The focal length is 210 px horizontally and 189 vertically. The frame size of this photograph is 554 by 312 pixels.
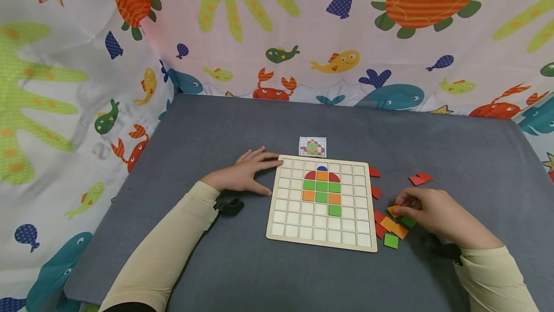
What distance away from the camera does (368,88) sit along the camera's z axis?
1.866 feet

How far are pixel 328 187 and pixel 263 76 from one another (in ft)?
1.23

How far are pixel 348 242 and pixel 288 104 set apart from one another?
1.450 feet

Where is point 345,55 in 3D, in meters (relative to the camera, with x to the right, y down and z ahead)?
(0.167, -0.265, 0.499)

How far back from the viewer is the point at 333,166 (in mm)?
514

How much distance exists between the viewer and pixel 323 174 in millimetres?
504

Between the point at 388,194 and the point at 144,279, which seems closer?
the point at 144,279

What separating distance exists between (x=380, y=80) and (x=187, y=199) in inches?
21.89

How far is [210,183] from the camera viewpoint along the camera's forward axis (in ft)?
1.38

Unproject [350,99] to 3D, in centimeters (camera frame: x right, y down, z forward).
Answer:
(21.7, -18.3, 61.2)

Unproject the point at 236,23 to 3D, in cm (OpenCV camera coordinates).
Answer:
(-8.7, -32.6, 46.5)

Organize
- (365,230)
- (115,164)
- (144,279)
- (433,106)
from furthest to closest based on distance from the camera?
(433,106), (115,164), (365,230), (144,279)

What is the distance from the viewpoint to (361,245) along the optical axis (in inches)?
16.45

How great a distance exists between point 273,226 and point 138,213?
1.018 feet

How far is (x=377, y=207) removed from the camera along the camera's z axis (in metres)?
0.46

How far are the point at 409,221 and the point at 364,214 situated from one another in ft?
0.31

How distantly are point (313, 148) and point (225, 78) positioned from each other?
340 mm

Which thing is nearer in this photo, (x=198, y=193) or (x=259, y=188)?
(x=198, y=193)

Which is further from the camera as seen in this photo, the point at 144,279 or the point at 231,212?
the point at 231,212

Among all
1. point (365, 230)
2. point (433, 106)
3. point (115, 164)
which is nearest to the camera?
point (365, 230)

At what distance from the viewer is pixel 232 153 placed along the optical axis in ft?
1.82

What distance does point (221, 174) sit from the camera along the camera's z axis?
0.44 m

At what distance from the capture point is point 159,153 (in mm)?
564
